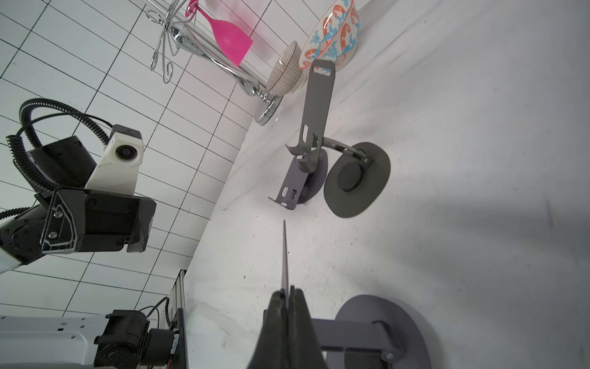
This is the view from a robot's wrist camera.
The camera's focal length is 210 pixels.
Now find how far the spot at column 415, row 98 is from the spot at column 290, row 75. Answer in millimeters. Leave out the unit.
289
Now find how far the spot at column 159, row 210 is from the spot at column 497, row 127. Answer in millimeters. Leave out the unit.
816
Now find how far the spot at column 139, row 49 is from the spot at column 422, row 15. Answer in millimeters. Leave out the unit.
773
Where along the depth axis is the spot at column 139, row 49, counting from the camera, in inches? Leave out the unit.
25.6
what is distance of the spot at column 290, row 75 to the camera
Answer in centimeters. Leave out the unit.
43.4
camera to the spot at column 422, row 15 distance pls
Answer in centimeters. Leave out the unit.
24.8
